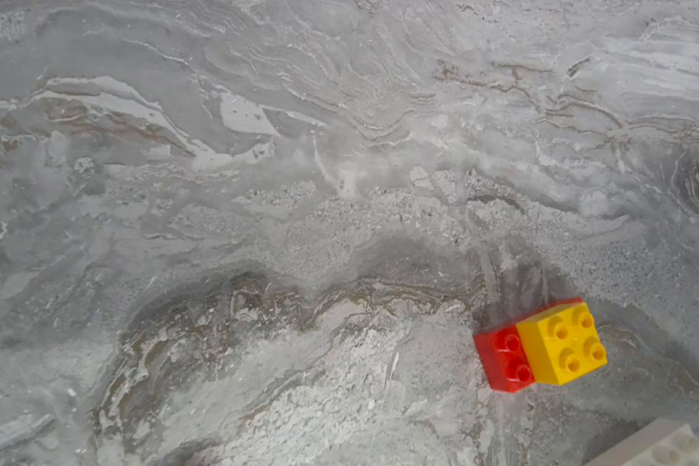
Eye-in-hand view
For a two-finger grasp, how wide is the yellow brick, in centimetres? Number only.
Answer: 4
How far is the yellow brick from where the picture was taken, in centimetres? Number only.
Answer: 22
